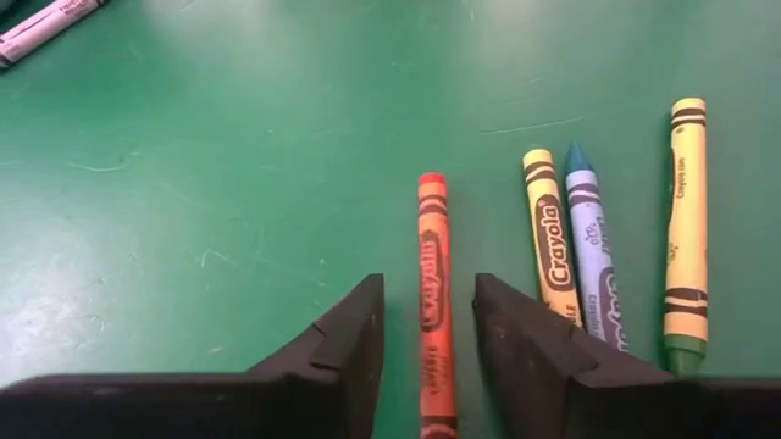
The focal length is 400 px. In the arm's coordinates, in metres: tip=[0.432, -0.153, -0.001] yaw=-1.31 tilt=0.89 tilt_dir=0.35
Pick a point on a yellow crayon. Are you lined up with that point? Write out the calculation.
Yellow crayon: pixel (554, 267)
Going straight down, the gripper lands at: (430, 292)
Gap right in the image ≈ 0.033 m
Gap up in the image ≈ 0.003 m
Image right, in the arm's axes = (cos(yaw), sin(yaw)) = (cos(-1.31), sin(-1.31)) = (0.258, -0.966)
Image up, in the arm's axes = (-sin(yaw), cos(yaw)) = (0.966, 0.258)
Move = gap right × image right + gap up × image up = 0.033 × (0.258, -0.966) + 0.003 × (0.966, 0.258) = (0.011, -0.031) m
New position = tip + move = (0.432, -0.153) + (0.011, -0.031) = (0.443, -0.184) m
Length of the move = √(0.011² + (-0.031)²) = 0.033 m
Lined up (within 0.02 m)? 0.033 ≥ 0.02, so no
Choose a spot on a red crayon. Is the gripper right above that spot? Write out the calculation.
Red crayon: pixel (437, 378)
Going straight down, the gripper lands at: (430, 292)
Gap right in the image ≈ 0.001 m
Gap up in the image ≈ -0.023 m
Image right, in the arm's axes = (cos(yaw), sin(yaw)) = (cos(-1.31), sin(-1.31)) = (0.258, -0.966)
Image up, in the arm's axes = (-sin(yaw), cos(yaw)) = (0.966, 0.258)
Move = gap right × image right + gap up × image up = 0.001 × (0.258, -0.966) + (-0.023) × (0.966, 0.258) = (-0.022, -0.007) m
New position = tip + move = (0.432, -0.153) + (-0.022, -0.007) = (0.410, -0.160) m
Length of the move = √((-0.022)² + (-0.007)²) = 0.023 m
Lined up (within 0.02 m)? 0.023 ≥ 0.02, so no
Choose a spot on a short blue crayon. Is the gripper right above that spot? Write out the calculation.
Short blue crayon: pixel (601, 306)
Going straight down, the gripper lands at: (430, 292)
Gap right in the image ≈ 0.041 m
Gap up in the image ≈ -0.009 m
Image right, in the arm's axes = (cos(yaw), sin(yaw)) = (cos(-1.31), sin(-1.31)) = (0.258, -0.966)
Image up, in the arm's axes = (-sin(yaw), cos(yaw)) = (0.966, 0.258)
Move = gap right × image right + gap up × image up = 0.041 × (0.258, -0.966) + (-0.009) × (0.966, 0.258) = (0.002, -0.042) m
New position = tip + move = (0.432, -0.153) + (0.002, -0.042) = (0.434, -0.195) m
Length of the move = √(0.002² + (-0.042)²) = 0.042 m
Lined up (within 0.02 m)? 0.042 ≥ 0.02, so no
